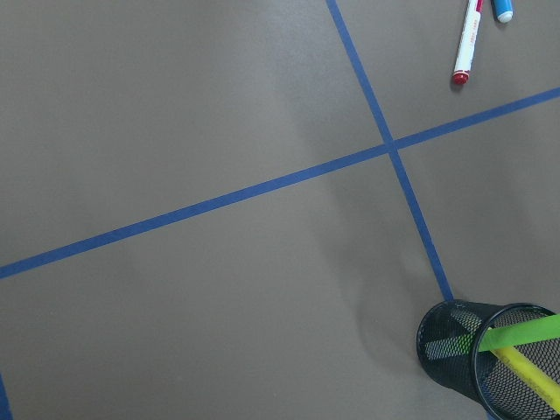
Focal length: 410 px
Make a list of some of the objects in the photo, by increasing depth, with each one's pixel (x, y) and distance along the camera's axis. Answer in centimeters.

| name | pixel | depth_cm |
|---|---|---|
| yellow marker | [545, 387] | 27.2 |
| green marker | [542, 329] | 29.4 |
| black mesh pen holder | [450, 336] | 33.7 |
| red and white marker | [465, 52] | 42.0 |

